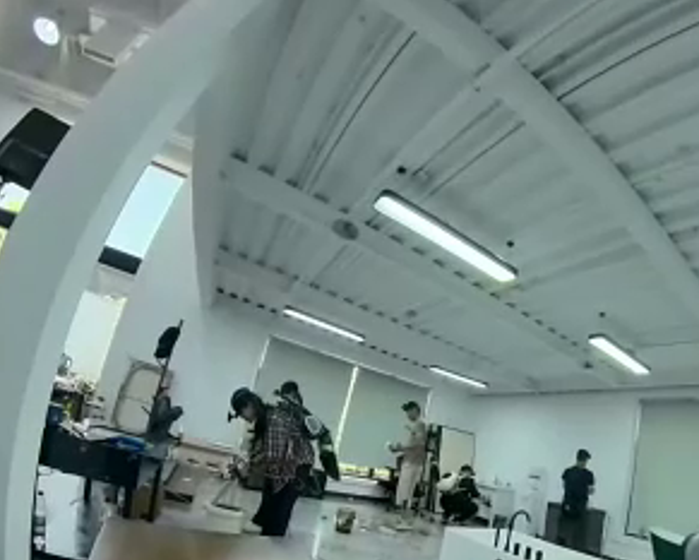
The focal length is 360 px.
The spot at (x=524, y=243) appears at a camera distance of 2.74 meters.
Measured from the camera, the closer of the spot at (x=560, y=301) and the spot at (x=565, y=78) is the spot at (x=565, y=78).
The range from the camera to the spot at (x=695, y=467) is 2.56 meters.
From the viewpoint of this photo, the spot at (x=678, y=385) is 3.16 meters away.
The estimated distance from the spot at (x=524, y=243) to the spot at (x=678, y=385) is 3.10 meters.
